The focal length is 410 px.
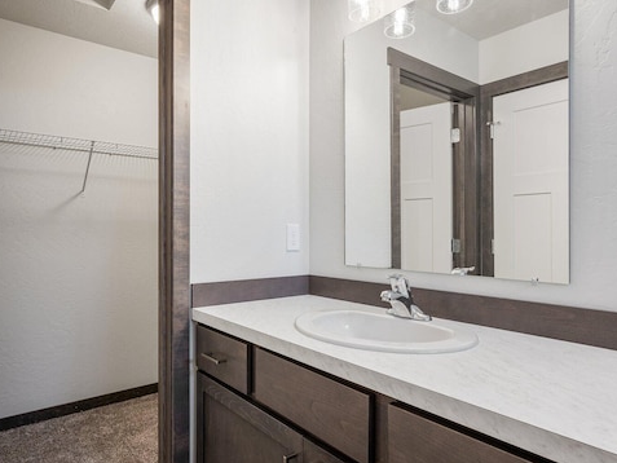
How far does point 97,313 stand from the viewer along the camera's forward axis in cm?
255

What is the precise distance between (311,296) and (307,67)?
1.01 meters

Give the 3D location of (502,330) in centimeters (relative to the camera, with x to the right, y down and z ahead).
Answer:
(55, 28, 123)

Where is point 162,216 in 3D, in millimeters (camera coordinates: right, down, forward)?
(-528, -53, 1443)

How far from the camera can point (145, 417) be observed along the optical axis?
2.41 meters

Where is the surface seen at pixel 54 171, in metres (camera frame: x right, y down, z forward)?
(-1.54, -0.36, 2.38)

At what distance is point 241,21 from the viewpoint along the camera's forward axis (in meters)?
1.63

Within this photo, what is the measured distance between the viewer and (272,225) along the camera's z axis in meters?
1.73

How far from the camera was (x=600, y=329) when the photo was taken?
1072mm

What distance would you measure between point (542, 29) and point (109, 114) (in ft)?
7.90

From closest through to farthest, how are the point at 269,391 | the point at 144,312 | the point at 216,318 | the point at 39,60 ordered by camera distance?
the point at 269,391 < the point at 216,318 < the point at 39,60 < the point at 144,312

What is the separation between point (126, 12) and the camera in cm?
221

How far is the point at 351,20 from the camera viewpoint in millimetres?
1664

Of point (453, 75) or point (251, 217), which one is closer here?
point (453, 75)

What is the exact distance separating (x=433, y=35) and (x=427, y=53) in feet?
0.19

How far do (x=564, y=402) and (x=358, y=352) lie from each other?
0.39 metres

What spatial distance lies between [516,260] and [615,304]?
0.79 ft

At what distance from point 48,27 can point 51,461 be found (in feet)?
7.77

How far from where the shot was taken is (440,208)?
145 centimetres

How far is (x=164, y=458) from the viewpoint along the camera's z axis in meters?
1.44

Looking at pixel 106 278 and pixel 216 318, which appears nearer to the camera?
pixel 216 318

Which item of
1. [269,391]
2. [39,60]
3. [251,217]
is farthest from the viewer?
[39,60]
